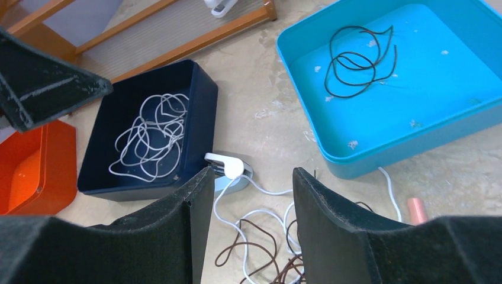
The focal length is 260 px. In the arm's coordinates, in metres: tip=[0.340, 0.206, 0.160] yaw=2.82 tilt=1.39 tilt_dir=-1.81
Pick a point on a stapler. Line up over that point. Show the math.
Stapler: pixel (229, 165)
Spot straight below the gripper: (312, 219)
Gap right in the image ≈ -0.085 m
Gap up in the image ≈ 0.063 m
Image right, in the arm's axes = (cos(yaw), sin(yaw)) = (cos(2.82), sin(2.82)) = (-0.949, 0.316)
Image up, in the arm's axes = (-sin(yaw), cos(yaw)) = (-0.316, -0.949)
Move = gap right × image right + gap up × image up = -0.085 × (-0.949, 0.316) + 0.063 × (-0.316, -0.949) = (0.061, -0.087) m
Target = tip + move = (0.340, 0.206) + (0.061, -0.087) = (0.401, 0.119) m
Distance to move = √(0.061² + (-0.087)²) = 0.106 m
Lined up before the move (within 0.02 m)? 0.106 ≥ 0.02, so no
